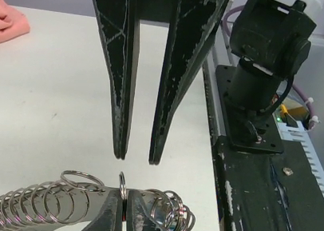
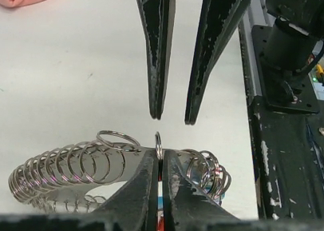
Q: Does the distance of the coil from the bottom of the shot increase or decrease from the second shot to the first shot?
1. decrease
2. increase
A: 1.
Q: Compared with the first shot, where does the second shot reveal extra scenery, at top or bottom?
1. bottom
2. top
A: 1.
